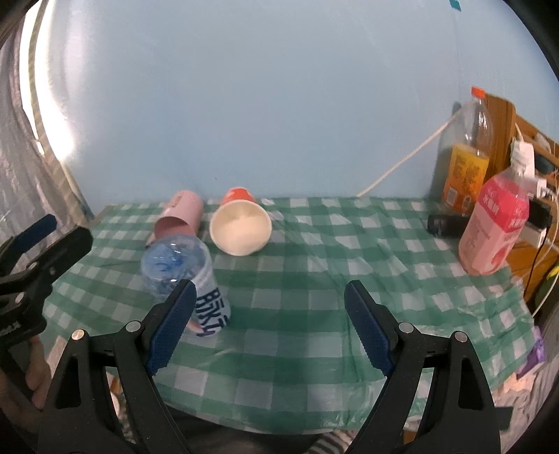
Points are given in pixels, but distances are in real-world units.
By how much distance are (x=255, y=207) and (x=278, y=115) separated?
0.183 metres

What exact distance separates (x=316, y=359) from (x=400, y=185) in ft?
1.211

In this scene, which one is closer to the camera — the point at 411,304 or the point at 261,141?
the point at 411,304

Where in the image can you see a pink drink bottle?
(496,224)

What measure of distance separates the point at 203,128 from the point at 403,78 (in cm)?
38.9

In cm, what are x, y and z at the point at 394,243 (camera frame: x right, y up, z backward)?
(19.1, -2.5, -29.9)

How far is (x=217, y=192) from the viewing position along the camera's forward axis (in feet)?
1.494

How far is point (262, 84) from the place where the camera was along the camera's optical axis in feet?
1.013

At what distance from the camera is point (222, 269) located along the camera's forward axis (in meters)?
0.301

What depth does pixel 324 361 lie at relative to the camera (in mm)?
182

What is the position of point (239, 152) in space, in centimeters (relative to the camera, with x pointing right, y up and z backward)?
(-6.8, 14.7, -39.4)

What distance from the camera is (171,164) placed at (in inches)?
16.60

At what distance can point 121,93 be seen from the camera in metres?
0.316

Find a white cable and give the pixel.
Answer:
(400,162)

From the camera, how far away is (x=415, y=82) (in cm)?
25.2

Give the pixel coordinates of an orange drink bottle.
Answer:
(463, 157)

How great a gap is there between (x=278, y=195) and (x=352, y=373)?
0.354 m

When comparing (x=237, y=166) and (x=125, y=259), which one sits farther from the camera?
(x=237, y=166)

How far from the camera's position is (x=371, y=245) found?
0.304m

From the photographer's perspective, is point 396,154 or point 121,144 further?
point 121,144
